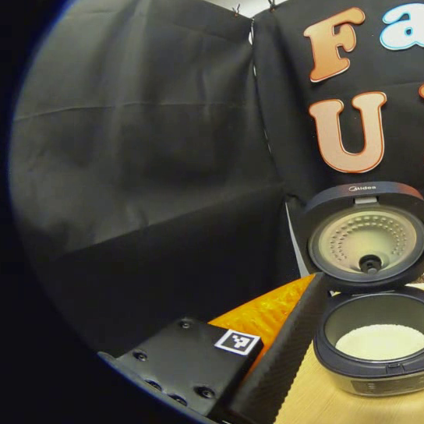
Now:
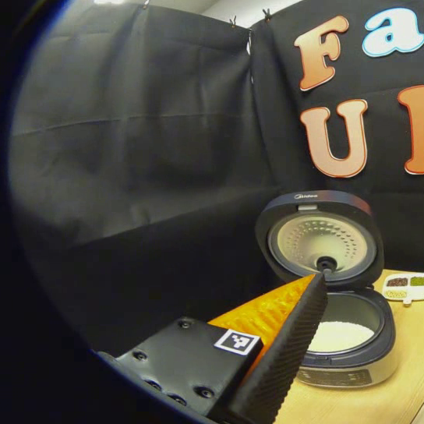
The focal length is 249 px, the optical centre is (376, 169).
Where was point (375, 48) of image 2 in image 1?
[393, 41]
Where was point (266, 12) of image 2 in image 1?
[271, 2]
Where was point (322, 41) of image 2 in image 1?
[335, 32]
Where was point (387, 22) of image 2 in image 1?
[406, 16]
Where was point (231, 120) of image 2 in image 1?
[233, 111]
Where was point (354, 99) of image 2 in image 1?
[372, 91]
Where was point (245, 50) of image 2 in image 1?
[247, 39]
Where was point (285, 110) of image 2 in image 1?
[290, 102]
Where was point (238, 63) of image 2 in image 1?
[240, 52]
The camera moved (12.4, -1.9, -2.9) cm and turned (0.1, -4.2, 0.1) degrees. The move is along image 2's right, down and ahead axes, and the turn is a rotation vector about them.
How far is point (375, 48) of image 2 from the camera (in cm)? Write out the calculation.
Same point in image 1: (393, 41)
Lens distortion: too large to triangulate
Depth ≈ 81.8 cm
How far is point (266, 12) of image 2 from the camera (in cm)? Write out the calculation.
Same point in image 1: (271, 2)
Lens distortion: too large to triangulate
Depth ≈ 108.2 cm
